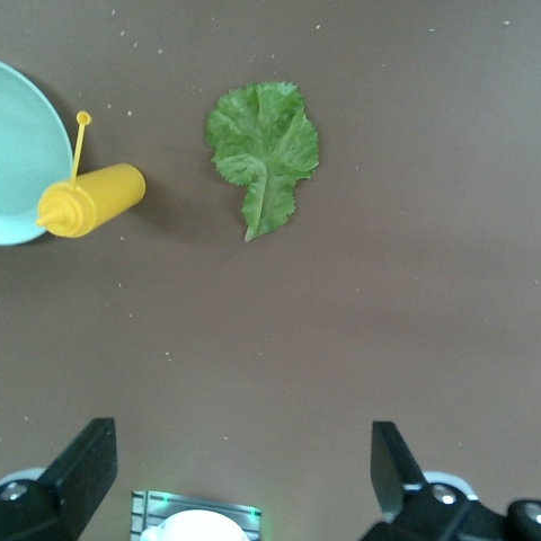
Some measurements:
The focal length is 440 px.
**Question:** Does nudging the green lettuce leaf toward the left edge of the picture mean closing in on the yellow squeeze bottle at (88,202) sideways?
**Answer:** yes

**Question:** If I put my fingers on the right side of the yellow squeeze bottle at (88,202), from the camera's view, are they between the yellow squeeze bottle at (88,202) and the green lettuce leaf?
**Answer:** yes

